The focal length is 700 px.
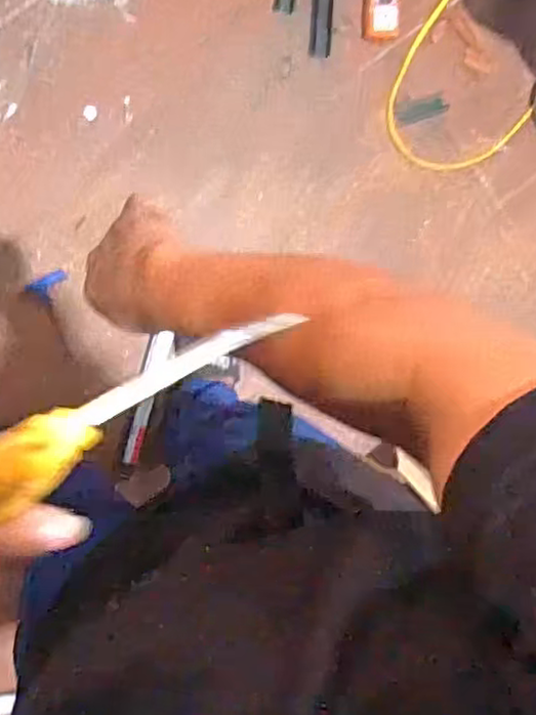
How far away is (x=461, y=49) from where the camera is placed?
1329 mm

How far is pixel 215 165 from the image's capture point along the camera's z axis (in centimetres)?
126.2

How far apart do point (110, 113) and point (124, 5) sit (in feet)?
0.618

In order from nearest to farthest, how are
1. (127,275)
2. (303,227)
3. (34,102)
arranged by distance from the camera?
(127,275) → (34,102) → (303,227)

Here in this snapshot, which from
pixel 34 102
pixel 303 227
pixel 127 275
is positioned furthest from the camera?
pixel 303 227

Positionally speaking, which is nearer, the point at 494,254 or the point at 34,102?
the point at 34,102

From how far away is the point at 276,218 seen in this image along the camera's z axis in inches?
51.18

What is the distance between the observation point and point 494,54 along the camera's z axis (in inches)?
52.95

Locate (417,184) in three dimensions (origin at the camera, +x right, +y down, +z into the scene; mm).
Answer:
(287, -332, 1346)

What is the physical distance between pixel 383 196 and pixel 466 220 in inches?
6.87

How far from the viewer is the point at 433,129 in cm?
135.1

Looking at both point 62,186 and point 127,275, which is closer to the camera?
point 127,275

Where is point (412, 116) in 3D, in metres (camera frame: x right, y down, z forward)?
(0.276, -0.463, 1.340)

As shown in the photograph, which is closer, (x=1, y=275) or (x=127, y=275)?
(x=127, y=275)

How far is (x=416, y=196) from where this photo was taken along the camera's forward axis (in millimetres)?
1346

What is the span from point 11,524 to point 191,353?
0.089 metres

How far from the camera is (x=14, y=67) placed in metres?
1.170

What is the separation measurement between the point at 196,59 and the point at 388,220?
46.3 centimetres

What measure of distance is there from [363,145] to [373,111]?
2.69 inches

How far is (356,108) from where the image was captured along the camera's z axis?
4.308 ft

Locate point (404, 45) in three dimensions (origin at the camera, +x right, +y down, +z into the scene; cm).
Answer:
(25.5, -58.4, 130.4)

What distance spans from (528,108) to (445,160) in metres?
0.192

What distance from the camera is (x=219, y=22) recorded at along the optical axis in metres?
1.244
